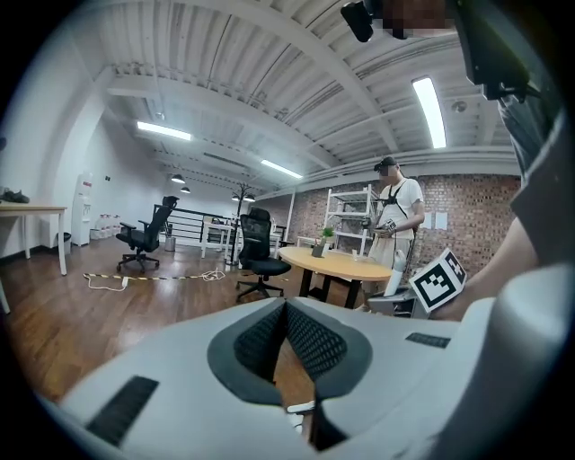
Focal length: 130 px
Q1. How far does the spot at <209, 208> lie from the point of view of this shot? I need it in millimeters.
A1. Somewhere near 6254 mm.

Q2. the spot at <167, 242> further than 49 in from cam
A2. yes

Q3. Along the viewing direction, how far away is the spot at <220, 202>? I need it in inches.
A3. 255.7 in.

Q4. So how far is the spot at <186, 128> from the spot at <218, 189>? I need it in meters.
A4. The distance is about 3.660 m.

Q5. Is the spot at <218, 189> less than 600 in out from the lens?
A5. yes

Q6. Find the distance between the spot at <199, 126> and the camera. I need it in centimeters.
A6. It's about 293.3 cm away.

